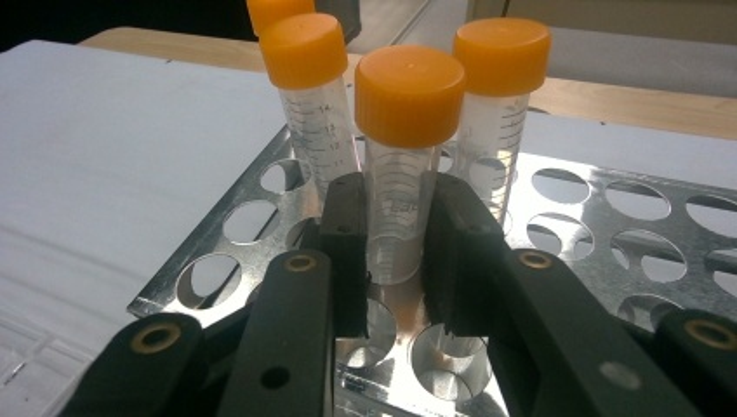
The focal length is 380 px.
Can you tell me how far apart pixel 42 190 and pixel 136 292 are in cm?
13.0

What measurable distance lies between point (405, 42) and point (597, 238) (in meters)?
2.098

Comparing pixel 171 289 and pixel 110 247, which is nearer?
pixel 171 289

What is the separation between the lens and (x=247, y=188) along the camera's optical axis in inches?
5.34

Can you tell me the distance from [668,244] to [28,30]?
1.172m

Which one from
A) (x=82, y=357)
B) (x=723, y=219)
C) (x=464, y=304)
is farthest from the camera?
(x=82, y=357)

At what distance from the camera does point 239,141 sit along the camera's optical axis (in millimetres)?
281

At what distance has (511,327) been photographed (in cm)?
6.8

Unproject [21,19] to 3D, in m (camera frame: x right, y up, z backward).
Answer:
(-0.746, 0.406, -0.813)

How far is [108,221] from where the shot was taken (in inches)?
9.07

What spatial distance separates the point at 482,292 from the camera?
7.7cm

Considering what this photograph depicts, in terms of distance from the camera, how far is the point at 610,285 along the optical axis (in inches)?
3.96

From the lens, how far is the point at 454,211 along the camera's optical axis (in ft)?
0.265

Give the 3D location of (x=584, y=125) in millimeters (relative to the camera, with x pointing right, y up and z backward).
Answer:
(160, 61, -277)

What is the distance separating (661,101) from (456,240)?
363mm

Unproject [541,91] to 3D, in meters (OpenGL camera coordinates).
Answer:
(0.162, 0.110, -0.352)

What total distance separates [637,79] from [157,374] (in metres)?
2.127

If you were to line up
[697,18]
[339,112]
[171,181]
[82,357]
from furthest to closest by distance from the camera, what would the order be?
1. [697,18]
2. [171,181]
3. [82,357]
4. [339,112]

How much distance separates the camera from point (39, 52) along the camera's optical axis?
41.1 cm

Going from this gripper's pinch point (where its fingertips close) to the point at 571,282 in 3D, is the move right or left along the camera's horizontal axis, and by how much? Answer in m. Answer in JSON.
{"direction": "right", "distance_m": 0.027}

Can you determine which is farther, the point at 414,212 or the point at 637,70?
the point at 637,70

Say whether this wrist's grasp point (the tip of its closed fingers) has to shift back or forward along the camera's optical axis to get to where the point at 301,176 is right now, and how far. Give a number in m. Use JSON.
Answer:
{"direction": "forward", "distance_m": 0.026}

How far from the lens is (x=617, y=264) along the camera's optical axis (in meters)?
0.104

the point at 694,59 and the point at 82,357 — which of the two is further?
the point at 694,59

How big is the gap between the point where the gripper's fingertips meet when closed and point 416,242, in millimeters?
23

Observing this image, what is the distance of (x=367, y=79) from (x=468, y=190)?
43 millimetres

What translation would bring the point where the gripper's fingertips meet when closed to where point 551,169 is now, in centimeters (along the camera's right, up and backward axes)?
(5.7, 2.0, -2.2)
